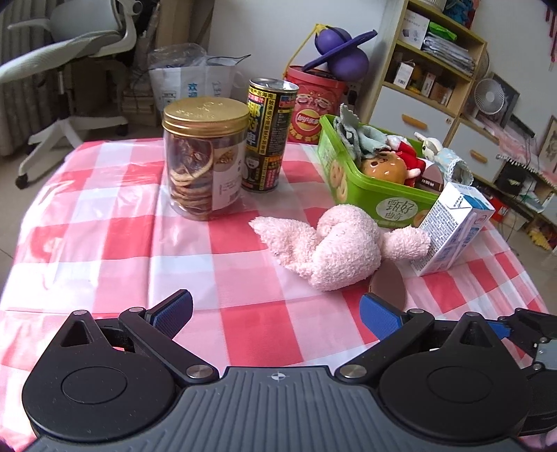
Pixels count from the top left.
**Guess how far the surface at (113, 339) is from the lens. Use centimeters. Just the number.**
8.1

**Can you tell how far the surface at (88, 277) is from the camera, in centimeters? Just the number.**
18.6

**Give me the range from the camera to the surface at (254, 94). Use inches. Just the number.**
9.3

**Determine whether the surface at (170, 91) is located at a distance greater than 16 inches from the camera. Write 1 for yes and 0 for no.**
1

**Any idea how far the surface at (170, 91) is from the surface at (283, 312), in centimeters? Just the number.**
96.6

